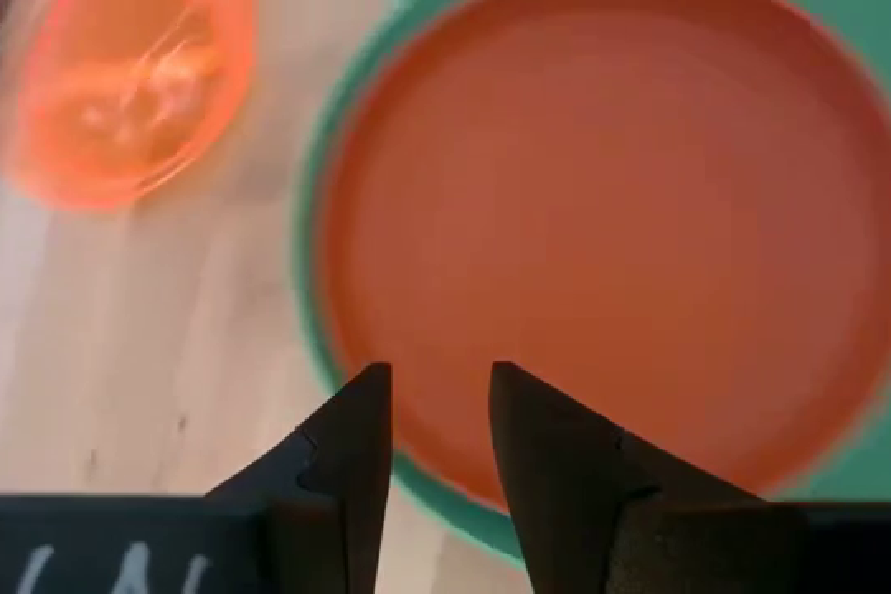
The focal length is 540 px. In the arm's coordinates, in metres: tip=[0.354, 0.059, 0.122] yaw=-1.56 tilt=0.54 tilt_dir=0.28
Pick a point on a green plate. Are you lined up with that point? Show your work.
Green plate: at (862, 472)
Where the gripper would land: (458, 394)
Gap right in the picture ≈ 0.127 m
Gap up in the picture ≈ -0.025 m
Picture right, in the arm's axes = (cos(yaw), sin(yaw)) = (cos(-1.56), sin(-1.56)) = (0.011, -1.000)
Picture up, in the arm's axes = (-sin(yaw), cos(yaw)) = (1.000, 0.011)
Move = gap right · picture right + gap up · picture up = 0.127 · (0.011, -1.000) + (-0.025) · (1.000, 0.011) = (-0.024, -0.127) m
New position = tip + move = (0.354, 0.059) + (-0.024, -0.127) = (0.330, -0.068) m
Distance to move = √((-0.024)² + (-0.127)²) = 0.129 m
Lined up (within 0.02 m)? 0.129 ≥ 0.02, so no
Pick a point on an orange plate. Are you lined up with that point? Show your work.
Orange plate: at (612, 215)
Where the gripper would land: (458, 394)
Gap right in the picture ≈ 0.059 m
Gap up in the picture ≈ 0.066 m
Picture right, in the arm's axes = (cos(yaw), sin(yaw)) = (cos(-1.56), sin(-1.56)) = (0.011, -1.000)
Picture up, in the arm's axes = (-sin(yaw), cos(yaw)) = (1.000, 0.011)
Move = gap right · picture right + gap up · picture up = 0.059 · (0.011, -1.000) + 0.066 · (1.000, 0.011) = (0.067, -0.058) m
New position = tip + move = (0.354, 0.059) + (0.067, -0.058) = (0.421, 0.001) m
Distance to move = √(0.067² + (-0.058)²) = 0.089 m
Lined up (within 0.02 m)? 0.089 ≥ 0.02, so no
